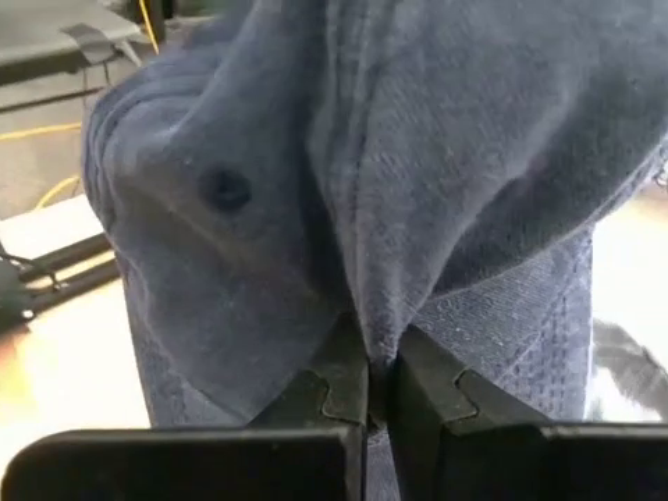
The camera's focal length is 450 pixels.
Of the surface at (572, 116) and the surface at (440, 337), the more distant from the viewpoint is the surface at (440, 337).
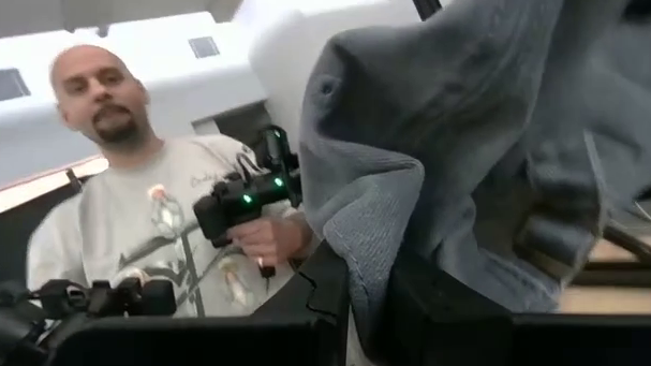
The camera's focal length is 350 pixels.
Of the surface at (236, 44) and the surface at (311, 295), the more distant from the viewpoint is the surface at (236, 44).
